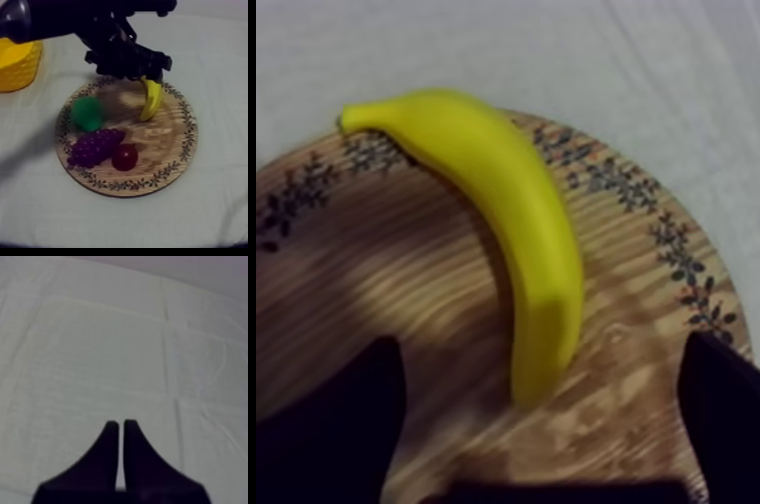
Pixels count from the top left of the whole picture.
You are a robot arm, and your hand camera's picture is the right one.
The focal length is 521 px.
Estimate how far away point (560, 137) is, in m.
0.248
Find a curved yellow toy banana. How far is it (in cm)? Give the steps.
Pixel: (515, 228)
Endpoints: (408, 93), (574, 353)
Span in the image = √((574 − 408)² + (353 − 93)²) = 308 px
Actual span ≈ 13.6 cm
Depth = focal length × actual span ÷ span in the image = 521 × 13.6 ÷ 308 = 23.0 cm
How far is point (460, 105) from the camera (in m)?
0.212
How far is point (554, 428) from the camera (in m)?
0.256
